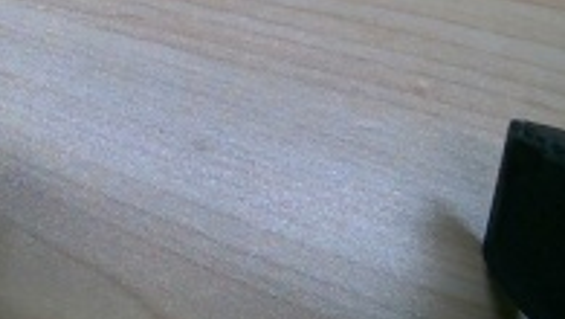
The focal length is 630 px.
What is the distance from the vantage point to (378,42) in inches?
4.84

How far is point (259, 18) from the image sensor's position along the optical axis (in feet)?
0.398

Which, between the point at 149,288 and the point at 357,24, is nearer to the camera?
the point at 149,288

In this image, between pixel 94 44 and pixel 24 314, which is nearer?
pixel 24 314

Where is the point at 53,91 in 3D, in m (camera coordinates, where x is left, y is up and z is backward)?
(0.041, 0.012, -0.109)

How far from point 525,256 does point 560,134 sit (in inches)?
0.65

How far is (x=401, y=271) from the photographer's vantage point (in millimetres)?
105

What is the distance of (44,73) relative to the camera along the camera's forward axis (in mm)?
110

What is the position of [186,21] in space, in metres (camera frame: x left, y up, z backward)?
(0.018, 0.026, -0.118)

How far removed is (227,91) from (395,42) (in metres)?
0.034

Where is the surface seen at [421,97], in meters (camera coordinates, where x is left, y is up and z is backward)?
(-0.024, 0.011, -0.119)

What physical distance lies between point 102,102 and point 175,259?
0.031 meters

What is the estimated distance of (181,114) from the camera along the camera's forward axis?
4.35 inches

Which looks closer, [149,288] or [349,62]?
[149,288]

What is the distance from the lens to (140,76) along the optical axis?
4.42 inches

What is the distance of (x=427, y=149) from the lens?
11.5 centimetres

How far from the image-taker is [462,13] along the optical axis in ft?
0.422

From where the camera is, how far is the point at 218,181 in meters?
0.107

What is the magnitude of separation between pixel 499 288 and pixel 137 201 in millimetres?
59

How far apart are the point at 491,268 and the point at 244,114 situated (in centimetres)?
4.7

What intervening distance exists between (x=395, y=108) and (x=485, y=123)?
1.6cm
